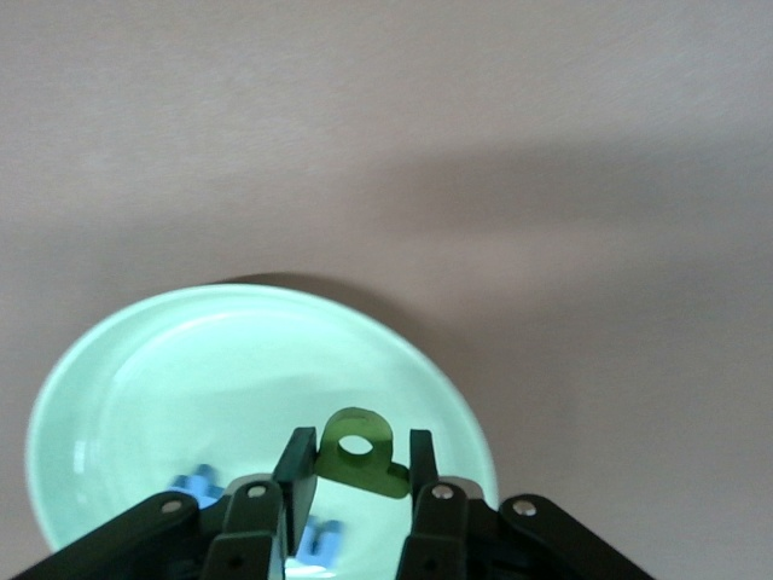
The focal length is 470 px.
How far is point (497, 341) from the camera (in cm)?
20.2
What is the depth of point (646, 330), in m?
0.198
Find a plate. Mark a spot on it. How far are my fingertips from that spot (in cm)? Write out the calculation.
Where the fingertips would meet: at (360, 472), depth ≈ 16.4 cm
Plate: at (199, 375), depth ≈ 20.8 cm
Ahead = object depth - fingertip depth = 20.8 - 16.4 = 4.4 cm
Right of the fingertips ≈ -7.4 cm
Down from the fingertips ≈ -2.7 cm
Straight-line distance = sqrt(ahead^2 + right^2 + down^2) = sqrt(4.4^2 + (-7.4)^2 + (-2.7)^2) = 9.0 cm
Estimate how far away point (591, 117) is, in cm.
17.5
